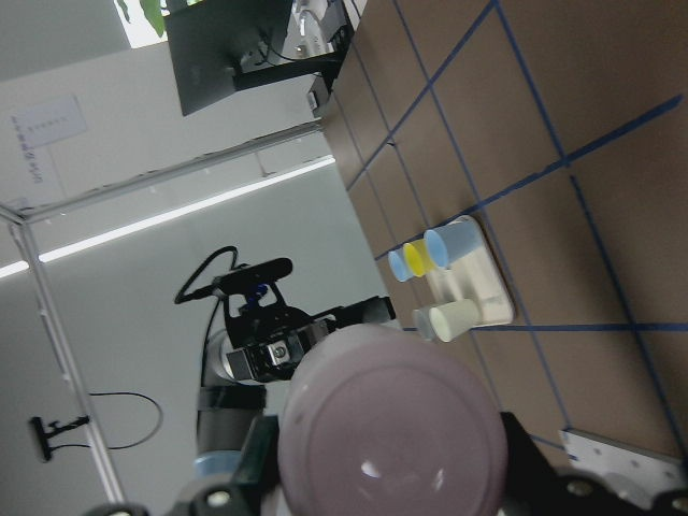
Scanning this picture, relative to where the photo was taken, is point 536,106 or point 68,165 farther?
point 68,165

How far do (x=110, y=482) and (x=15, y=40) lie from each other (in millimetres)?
2248

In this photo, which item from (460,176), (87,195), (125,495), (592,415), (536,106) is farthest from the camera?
(87,195)

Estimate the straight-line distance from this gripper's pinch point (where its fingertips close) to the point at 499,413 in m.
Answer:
0.04

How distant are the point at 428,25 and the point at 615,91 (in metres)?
0.39

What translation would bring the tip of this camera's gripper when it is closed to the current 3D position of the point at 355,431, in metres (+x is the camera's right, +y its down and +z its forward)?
(-0.009, -0.012, -0.024)

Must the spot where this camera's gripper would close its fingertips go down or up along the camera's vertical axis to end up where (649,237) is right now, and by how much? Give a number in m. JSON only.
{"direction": "up", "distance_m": 0.081}

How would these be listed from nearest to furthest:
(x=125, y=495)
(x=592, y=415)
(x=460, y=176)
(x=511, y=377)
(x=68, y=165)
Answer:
(x=592, y=415)
(x=460, y=176)
(x=511, y=377)
(x=125, y=495)
(x=68, y=165)

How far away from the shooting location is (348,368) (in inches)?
5.50

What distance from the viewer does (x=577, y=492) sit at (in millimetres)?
106

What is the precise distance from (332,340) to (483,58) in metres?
0.69

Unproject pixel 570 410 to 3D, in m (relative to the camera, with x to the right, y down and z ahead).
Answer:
(0.386, 0.272, 0.870)

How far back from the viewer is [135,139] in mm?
2469

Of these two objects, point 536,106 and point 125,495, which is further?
point 125,495

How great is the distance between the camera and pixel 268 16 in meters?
1.23

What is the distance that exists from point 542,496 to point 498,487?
2.4 cm

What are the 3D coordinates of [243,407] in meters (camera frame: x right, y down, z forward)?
(-0.121, 0.173, 0.562)

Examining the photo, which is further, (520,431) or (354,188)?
(354,188)

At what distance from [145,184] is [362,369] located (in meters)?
1.47

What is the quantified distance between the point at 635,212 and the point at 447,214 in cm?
45.9

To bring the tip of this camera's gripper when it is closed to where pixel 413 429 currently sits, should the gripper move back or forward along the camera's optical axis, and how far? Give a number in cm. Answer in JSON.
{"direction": "back", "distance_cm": 2.3}

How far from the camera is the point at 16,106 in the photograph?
7.789 feet

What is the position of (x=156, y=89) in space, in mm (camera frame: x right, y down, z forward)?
(-985, -840, 2525)

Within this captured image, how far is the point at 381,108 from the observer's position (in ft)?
3.73

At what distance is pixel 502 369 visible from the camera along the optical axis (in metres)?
1.06

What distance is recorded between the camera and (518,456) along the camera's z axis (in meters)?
0.13

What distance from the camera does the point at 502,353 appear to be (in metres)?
1.03
